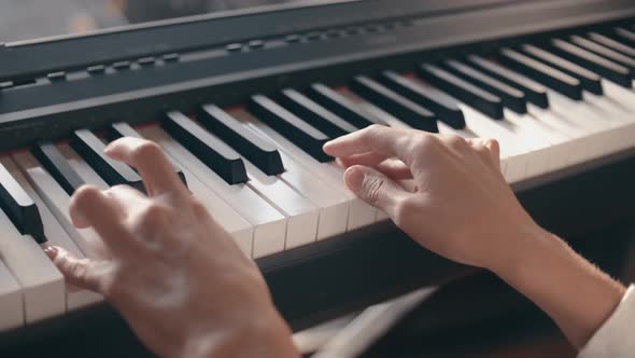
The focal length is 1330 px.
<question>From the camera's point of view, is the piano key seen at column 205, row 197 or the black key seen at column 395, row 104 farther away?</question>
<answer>The black key</answer>
